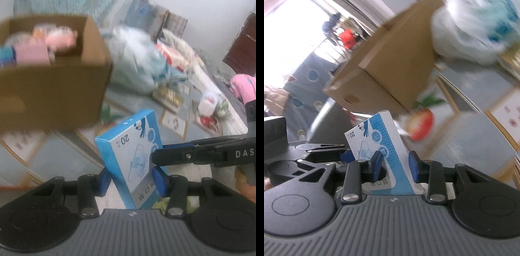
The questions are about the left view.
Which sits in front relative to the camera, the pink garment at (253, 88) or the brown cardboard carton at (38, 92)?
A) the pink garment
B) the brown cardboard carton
B) the brown cardboard carton
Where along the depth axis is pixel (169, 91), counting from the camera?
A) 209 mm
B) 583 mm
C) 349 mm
C) 349 mm
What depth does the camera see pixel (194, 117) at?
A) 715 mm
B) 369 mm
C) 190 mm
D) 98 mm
B) 369 mm
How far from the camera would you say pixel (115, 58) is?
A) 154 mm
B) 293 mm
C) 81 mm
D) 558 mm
B) 293 mm
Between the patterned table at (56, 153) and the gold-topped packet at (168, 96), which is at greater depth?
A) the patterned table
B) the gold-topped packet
B) the gold-topped packet
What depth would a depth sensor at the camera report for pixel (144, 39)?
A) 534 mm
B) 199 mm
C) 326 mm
C) 326 mm
